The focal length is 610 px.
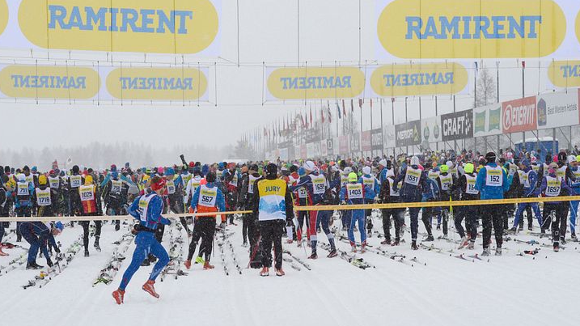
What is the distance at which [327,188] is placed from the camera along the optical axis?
45.2 ft

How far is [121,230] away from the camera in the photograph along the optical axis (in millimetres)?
19832

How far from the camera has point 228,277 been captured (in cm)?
1055

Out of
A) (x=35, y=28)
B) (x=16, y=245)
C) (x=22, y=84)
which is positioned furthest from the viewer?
(x=22, y=84)

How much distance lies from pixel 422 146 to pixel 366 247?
2677 centimetres

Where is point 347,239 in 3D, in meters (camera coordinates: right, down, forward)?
(1.50, 2.01, 15.89)

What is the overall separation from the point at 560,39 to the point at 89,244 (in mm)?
18232

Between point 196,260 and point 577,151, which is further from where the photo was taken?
point 577,151

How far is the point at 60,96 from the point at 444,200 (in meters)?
18.2

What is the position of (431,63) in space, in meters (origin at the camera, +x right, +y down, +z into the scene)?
(6.31, -4.44, 27.09)

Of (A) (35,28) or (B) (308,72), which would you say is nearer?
(A) (35,28)

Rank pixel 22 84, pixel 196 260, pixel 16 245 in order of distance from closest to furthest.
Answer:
1. pixel 196 260
2. pixel 16 245
3. pixel 22 84

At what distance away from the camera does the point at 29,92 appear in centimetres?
2616

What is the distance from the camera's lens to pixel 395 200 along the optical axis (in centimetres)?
1472

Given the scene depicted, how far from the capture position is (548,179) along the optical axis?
1349cm

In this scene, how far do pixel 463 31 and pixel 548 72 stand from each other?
267 inches

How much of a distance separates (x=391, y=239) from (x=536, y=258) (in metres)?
4.31

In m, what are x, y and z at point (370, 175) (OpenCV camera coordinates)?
(1.89, 0.31, 14.32)

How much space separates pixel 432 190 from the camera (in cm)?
1475

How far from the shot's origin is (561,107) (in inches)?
992

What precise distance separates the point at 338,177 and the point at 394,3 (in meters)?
8.64

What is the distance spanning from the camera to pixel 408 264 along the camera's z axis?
11.3 meters

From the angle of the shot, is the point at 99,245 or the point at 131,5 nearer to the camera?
the point at 99,245
